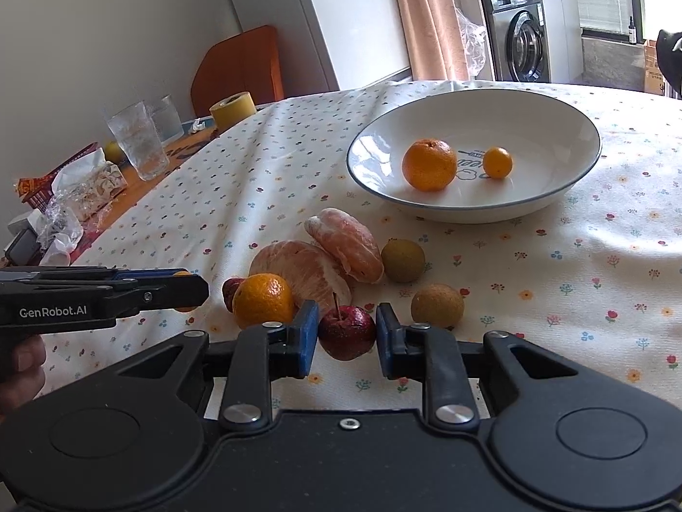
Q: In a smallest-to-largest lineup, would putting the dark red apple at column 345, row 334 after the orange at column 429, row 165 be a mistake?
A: yes
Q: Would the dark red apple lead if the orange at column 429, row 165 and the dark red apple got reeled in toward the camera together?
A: yes
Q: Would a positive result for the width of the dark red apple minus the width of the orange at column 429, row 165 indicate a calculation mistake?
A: yes
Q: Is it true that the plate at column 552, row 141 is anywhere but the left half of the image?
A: yes
